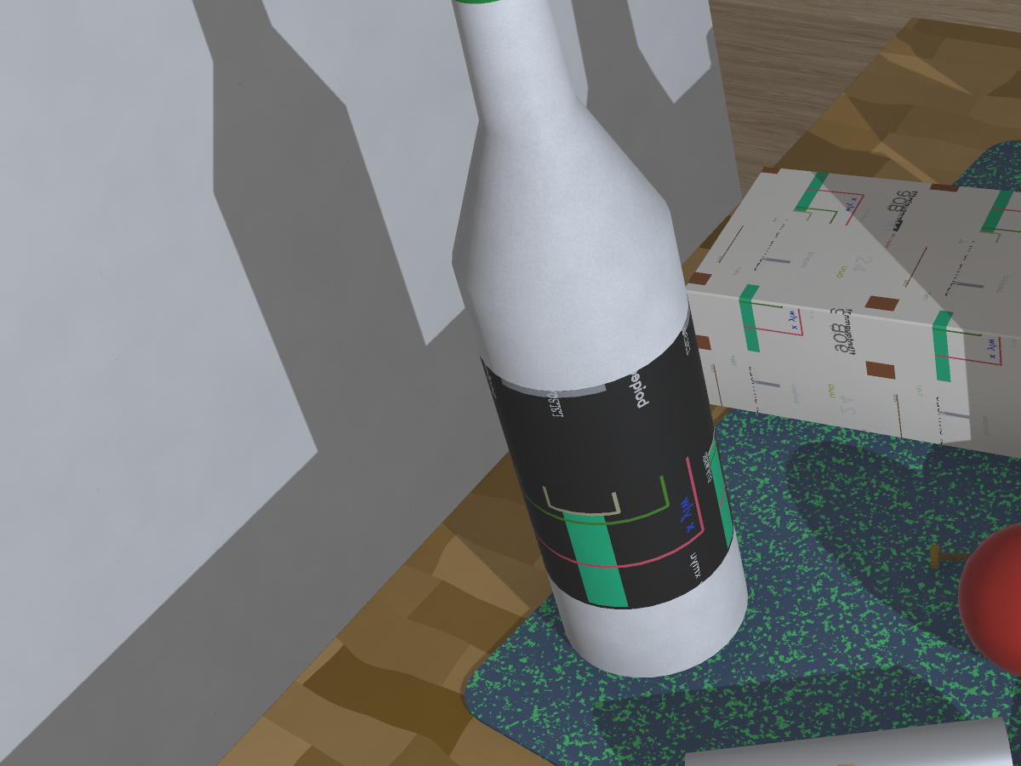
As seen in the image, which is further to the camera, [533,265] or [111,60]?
[111,60]

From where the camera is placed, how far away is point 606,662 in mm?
676

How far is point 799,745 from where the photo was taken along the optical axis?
60.1 cm

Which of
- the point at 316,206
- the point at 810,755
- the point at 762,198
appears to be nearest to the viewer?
the point at 810,755

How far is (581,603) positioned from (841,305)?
0.169m

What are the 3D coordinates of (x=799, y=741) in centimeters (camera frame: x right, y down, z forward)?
(10.1, 12.6, 60.4)

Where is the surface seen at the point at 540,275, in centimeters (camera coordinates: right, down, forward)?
(1.0, -3.5, 55.4)

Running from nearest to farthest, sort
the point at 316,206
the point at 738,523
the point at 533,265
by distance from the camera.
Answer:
the point at 533,265 < the point at 738,523 < the point at 316,206

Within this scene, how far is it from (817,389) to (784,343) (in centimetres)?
2.7

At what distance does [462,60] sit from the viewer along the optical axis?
0.934 meters

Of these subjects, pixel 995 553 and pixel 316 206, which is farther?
pixel 316 206

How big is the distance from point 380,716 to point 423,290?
1.064 ft

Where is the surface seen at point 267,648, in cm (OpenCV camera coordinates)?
(-13.1, 14.3, 93.1)

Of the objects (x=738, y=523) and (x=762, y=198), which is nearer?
(x=738, y=523)

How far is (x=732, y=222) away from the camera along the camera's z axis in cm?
77.4

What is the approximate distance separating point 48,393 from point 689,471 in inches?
12.26

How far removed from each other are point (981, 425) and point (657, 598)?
6.62 inches

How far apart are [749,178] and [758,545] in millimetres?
1833

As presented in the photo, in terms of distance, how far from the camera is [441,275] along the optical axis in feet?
3.172

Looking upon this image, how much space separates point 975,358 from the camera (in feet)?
2.268

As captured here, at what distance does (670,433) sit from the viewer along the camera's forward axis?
0.603 metres

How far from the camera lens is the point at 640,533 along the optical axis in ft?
2.043

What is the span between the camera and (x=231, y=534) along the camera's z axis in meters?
0.887
